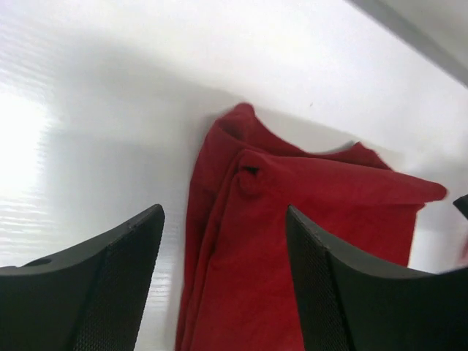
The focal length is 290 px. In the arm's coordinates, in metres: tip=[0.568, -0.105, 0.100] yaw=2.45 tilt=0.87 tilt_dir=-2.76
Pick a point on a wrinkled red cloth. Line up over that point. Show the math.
Wrinkled red cloth: at (238, 303)
Going straight down, the gripper lands at: (174, 186)
Error right in the image: about 0.047 m
Error up in the image: about -0.100 m
Image right, in the arm's axes = (cos(yaw), sin(yaw)) = (cos(2.45), sin(2.45)) = (-0.770, 0.638)
Image up, in the arm's axes = (-sin(yaw), cos(yaw)) = (-0.638, -0.770)
Move = error right * image right + error up * image up = 0.047 * (-0.770, 0.638) + (-0.100) * (-0.638, -0.770) = (0.028, 0.107) m
New position = tip + move = (0.568, -0.105) + (0.028, 0.107) = (0.596, 0.002) m
Length of the move = sqrt(0.028^2 + 0.107^2) = 0.111 m
Lined up to begin with (within 0.02 m)? 0.111 >= 0.02, so no
